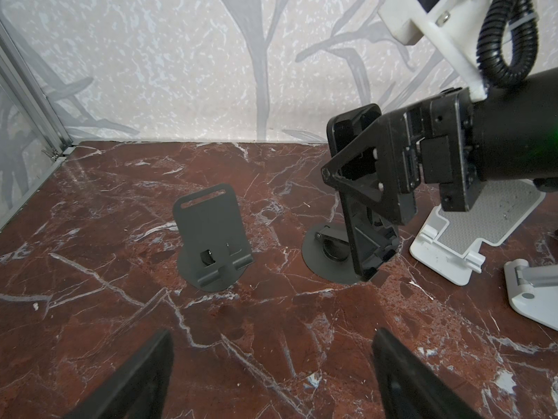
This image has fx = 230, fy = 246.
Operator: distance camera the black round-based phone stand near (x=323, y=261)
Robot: approximately 284 mm
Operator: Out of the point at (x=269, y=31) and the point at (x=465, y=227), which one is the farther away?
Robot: the point at (x=269, y=31)
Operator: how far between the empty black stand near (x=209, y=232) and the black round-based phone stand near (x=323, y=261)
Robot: approximately 141 mm
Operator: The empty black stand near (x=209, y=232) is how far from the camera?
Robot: approximately 219 mm
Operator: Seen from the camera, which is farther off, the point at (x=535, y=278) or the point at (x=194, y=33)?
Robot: the point at (x=194, y=33)
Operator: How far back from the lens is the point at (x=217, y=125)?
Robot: approximately 460 mm
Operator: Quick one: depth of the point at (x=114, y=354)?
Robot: approximately 207 mm
